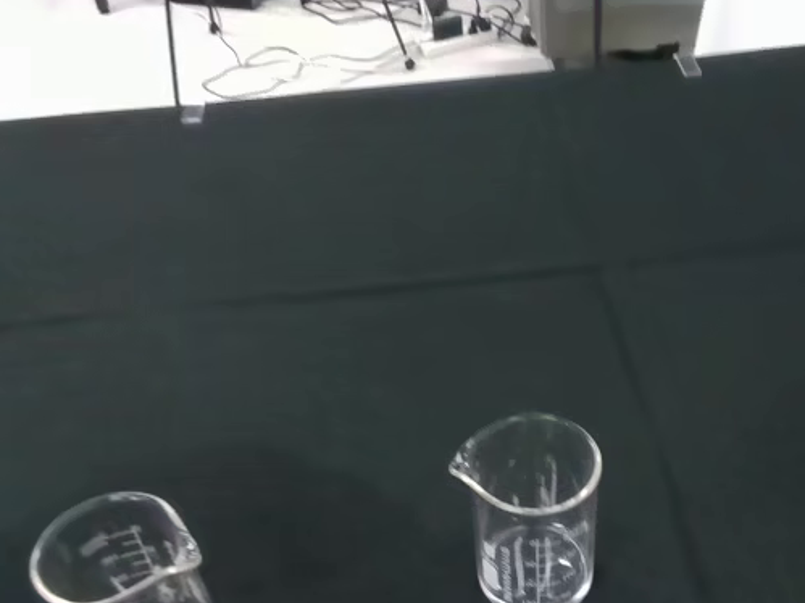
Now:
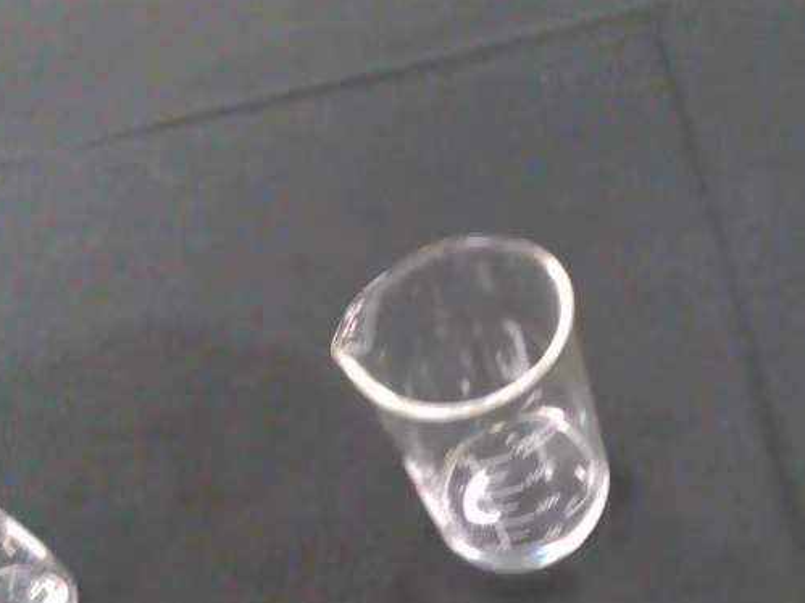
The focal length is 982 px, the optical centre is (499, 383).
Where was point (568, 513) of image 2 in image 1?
[575, 582]
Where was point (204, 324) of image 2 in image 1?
[289, 447]
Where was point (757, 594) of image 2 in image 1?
out of view
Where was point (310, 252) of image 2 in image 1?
[364, 401]
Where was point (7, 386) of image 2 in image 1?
[135, 481]
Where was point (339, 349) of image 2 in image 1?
[453, 466]
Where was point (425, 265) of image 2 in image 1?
[508, 423]
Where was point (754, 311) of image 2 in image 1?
[674, 466]
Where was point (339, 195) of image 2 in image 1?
[381, 363]
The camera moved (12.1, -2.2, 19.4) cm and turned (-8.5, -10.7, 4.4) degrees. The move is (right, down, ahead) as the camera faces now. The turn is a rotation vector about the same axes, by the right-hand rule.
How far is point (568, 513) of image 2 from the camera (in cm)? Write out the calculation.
Match in image 1: (575, 582)
Lens distortion: small
Corrected for the turn = (575, 582) rotated by (8.5, 10.7, -4.4) degrees = (771, 424)
Shift in x = 771 - 568 = 203 px
Pixels from centre = 771 - 499 = 272 px
Depth = (focal length * move right - pixels from centre * move ahead) / shift = (982 * 12.1 - 272 * 19.4) / 203 = (11882.2 - 5276.8) / 203 = 6605.4 / 203 = 32.5 cm
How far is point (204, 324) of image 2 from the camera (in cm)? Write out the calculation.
Match in image 1: (289, 447)
Lens distortion: small
Corrected for the turn = (289, 447) rotated by (8.5, 10.7, -4.4) degrees = (475, 310)
Shift in x = 475 - 204 = 271 px
Pixels from centre = 475 - 499 = -24 px
Depth = (focal length * move right - pixels from centre * move ahead) / shift = (982 * 12.1 - (-24) * 19.4) / 271 = (11882.2 - (-465.6)) / 271 = 12347.8 / 271 = 45.6 cm
